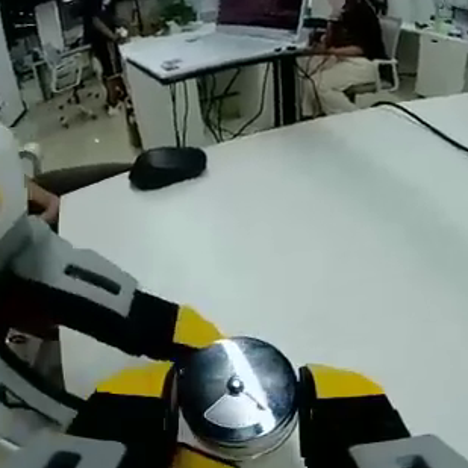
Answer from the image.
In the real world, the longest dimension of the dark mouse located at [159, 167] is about 10.0 cm.
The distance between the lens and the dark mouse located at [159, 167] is 37.7 cm.
